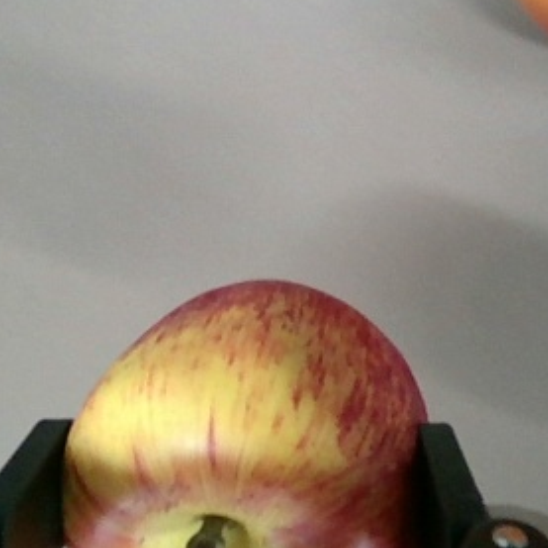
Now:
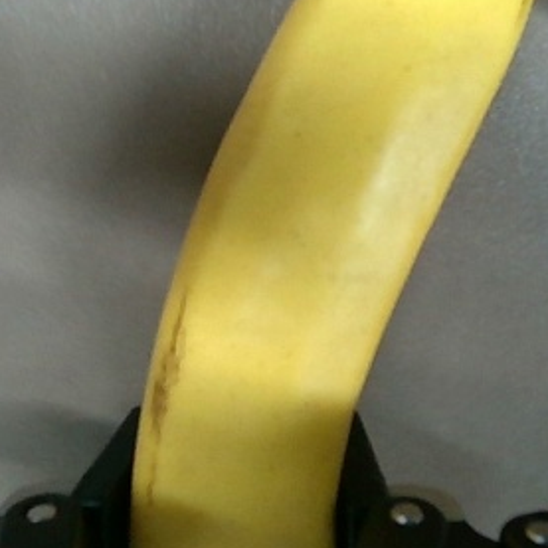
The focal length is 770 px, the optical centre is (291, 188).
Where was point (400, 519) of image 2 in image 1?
on the gripper
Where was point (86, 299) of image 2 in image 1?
[395, 264]
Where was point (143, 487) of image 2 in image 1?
moved
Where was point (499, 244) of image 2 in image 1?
out of view
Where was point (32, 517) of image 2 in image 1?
on the gripper
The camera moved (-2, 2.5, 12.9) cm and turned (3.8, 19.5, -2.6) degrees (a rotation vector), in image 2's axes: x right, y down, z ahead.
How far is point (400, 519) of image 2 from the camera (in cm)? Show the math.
Same point in image 1: it moves with the camera, so can't triangulate
Estimated depth ≈ 11.6 cm
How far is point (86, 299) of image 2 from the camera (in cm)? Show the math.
Same point in image 1: (395, 264)
Lens distortion: small
Corrected for the turn = (395, 264) rotated by (-3.8, -19.5, 2.6) degrees = (125, 316)
Parallax in x = 125 - 86 = 39 px
Pixels from centre = 125 - 291 = -166 px
Depth = (focal length · move right - pixels from centre · move ahead) / parallax = (770 · (-2) - (-166) · 12.9) / 39 = (-1540 - (-2141.4)) / 39 = 601.4 / 39 = 15.4 cm
